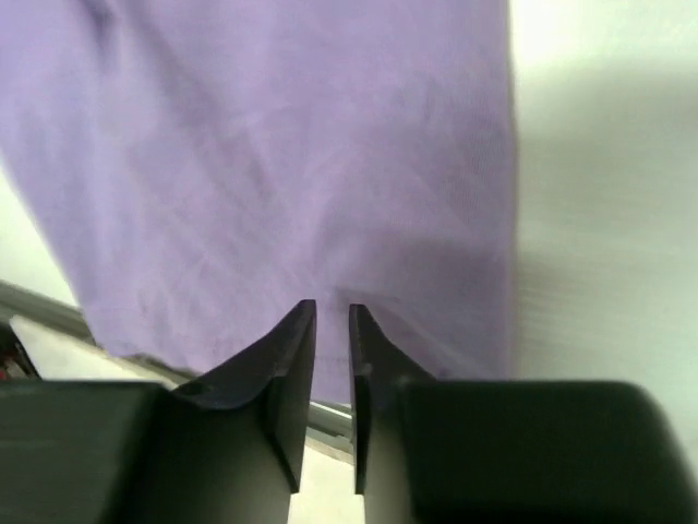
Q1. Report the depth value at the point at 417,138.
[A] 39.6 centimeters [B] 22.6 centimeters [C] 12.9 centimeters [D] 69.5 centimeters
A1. C

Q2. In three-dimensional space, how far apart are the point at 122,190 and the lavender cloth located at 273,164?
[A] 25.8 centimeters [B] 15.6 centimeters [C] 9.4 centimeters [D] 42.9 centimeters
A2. C

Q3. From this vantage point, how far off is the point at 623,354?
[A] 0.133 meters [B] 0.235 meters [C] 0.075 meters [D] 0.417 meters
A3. A

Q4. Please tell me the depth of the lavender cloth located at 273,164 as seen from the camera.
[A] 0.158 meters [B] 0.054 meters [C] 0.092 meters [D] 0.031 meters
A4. A

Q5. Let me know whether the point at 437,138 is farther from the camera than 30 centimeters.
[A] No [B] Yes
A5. A

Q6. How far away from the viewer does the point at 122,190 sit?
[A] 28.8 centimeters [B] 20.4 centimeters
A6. B

